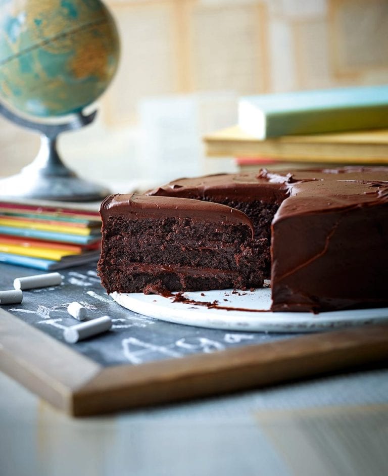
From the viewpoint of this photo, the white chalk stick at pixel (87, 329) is 66 cm away.
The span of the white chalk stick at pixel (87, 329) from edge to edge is 1 cm.
